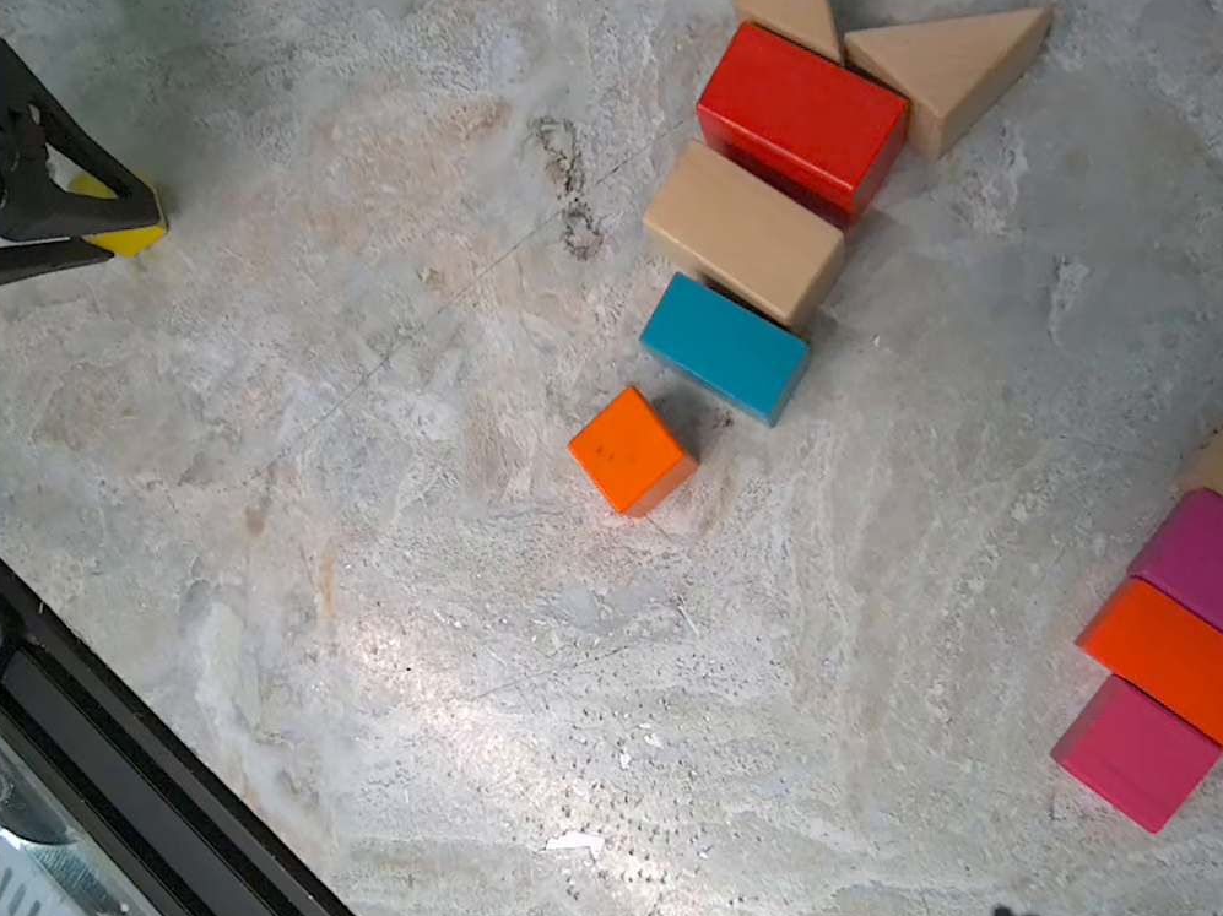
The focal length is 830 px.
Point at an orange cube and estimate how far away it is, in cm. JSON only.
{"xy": [629, 453], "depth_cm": 28.5}
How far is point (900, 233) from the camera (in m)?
0.281
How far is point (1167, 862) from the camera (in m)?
0.250
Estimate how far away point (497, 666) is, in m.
0.314
